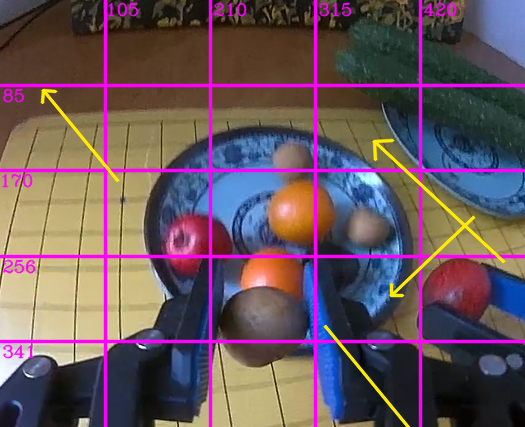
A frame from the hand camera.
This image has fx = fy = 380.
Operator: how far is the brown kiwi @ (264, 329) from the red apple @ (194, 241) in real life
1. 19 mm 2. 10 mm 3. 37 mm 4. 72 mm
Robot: 4. 72 mm
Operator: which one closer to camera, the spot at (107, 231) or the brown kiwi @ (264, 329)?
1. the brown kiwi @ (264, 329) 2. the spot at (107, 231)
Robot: 1. the brown kiwi @ (264, 329)
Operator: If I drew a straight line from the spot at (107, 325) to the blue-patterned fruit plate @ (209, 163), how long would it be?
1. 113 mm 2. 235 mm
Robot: 1. 113 mm
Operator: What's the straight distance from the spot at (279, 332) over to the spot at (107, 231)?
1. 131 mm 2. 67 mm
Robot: 1. 131 mm
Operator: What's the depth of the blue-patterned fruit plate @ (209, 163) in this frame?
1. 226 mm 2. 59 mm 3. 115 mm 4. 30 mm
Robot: 1. 226 mm
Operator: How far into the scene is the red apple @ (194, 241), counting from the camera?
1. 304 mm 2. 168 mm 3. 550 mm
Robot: 2. 168 mm
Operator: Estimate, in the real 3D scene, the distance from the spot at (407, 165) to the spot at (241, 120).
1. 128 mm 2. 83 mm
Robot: 1. 128 mm
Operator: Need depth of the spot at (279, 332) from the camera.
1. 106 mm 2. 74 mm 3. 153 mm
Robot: 1. 106 mm
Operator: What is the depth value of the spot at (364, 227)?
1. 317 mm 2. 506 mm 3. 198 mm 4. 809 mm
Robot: 3. 198 mm
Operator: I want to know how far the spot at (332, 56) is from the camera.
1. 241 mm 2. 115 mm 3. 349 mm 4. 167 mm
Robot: 3. 349 mm
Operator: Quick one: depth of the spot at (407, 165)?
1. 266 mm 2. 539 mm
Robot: 1. 266 mm
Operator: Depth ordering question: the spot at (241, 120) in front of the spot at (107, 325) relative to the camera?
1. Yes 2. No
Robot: 2. No
